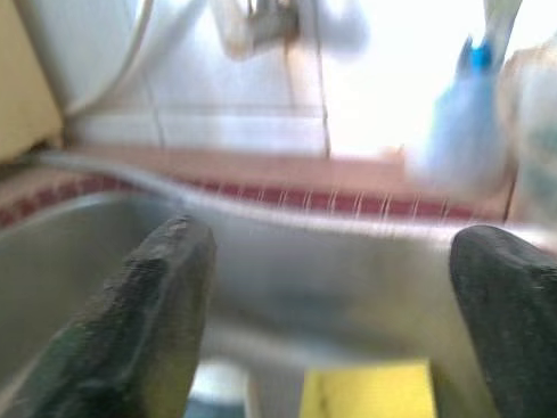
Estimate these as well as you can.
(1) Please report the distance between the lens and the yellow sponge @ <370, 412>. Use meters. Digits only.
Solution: 0.307
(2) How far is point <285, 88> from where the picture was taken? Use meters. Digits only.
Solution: 0.383
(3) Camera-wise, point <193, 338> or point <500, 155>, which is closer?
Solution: point <193, 338>
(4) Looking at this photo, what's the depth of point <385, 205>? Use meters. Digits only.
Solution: 0.298
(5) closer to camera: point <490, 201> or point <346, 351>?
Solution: point <490, 201>
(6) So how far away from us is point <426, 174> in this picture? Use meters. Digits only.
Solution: 0.287
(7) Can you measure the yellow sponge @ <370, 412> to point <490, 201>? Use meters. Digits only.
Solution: 0.162
